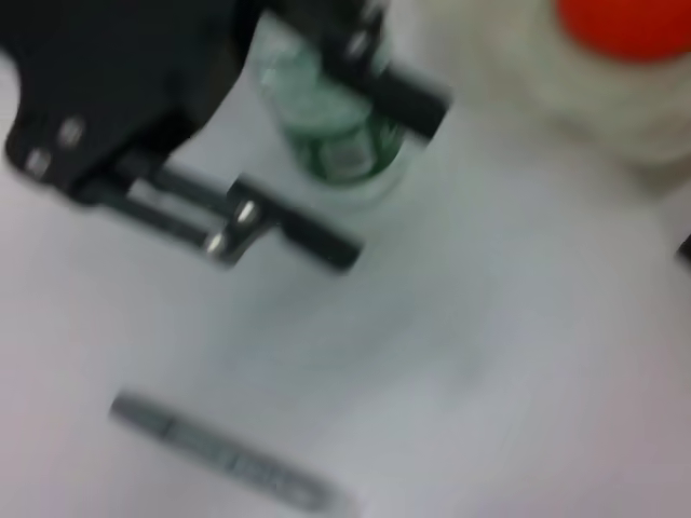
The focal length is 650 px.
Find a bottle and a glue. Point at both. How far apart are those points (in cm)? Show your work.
Bottle: at (340, 151), depth ≈ 29.1 cm
Glue: at (217, 454), depth ≈ 30.9 cm
Gap across the image ≈ 15.2 cm
Depth gap = 30.9 - 29.1 = 1.8 cm
Total distance = √(gap across the image² + depth gap²) = √(15.2² + 1.8²) = 15.3 cm
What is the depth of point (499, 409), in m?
0.303
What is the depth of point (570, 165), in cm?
34.4
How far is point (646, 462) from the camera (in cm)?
28.7
